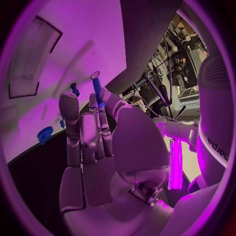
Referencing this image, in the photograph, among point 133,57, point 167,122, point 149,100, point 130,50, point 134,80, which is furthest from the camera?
point 149,100

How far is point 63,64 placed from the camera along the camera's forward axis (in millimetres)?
62

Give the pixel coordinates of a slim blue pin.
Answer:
[97, 88]

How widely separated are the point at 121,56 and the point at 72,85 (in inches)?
4.88

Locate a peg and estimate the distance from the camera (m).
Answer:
(74, 88), 0.105 m

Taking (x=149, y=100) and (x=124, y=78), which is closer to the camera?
(x=124, y=78)

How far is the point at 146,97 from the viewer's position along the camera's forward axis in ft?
4.495

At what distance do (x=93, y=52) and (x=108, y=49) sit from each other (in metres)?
0.033

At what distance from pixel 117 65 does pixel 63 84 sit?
143 millimetres

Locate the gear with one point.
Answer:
(45, 134)

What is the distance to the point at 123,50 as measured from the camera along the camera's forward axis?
4.66 inches

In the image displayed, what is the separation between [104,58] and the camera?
11.1 cm

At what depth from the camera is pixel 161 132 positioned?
1.229 feet

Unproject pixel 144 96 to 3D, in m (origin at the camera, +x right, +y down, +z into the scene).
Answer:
(0.645, -0.388, 1.387)

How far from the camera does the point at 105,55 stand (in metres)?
0.104

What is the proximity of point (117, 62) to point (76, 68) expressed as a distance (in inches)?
4.20

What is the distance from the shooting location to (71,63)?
0.229ft

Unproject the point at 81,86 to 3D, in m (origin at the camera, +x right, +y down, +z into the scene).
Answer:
(-0.077, -0.055, 0.129)

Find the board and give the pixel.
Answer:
(74, 44)

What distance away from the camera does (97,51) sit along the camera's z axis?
0.084 m

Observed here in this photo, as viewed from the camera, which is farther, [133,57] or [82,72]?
[133,57]
